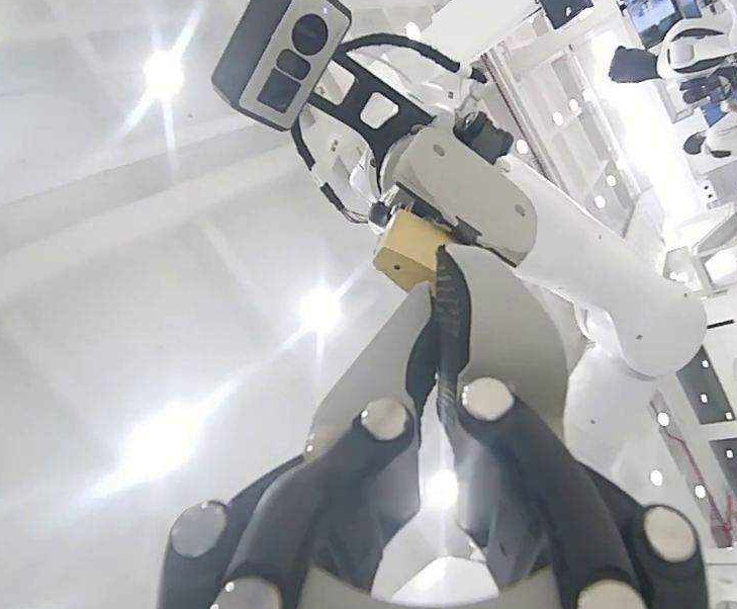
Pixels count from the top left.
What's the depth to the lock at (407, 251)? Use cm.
The lock at (407, 251) sits about 15.0 centimetres away.
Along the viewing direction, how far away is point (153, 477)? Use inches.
Its depth is about 161.5 inches.
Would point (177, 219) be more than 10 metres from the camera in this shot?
No.
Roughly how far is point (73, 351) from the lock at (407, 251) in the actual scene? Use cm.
I'd say 439.6 centimetres.
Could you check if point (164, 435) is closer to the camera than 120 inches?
No.
